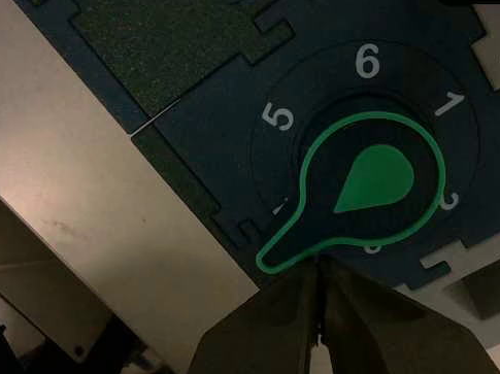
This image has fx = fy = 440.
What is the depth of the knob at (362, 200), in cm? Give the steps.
True size ≈ 3.9 cm
Edge pixels: (299, 174), (422, 225)
Size in pixels = √((422 − 299)² + (225 − 174)²) = 133 px
Depth = focal length × true size ÷ size in pixels = 440 × 3.9 ÷ 133 = 12.9 cm
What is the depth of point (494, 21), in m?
0.124
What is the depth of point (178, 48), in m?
0.133
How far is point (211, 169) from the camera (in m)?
0.148
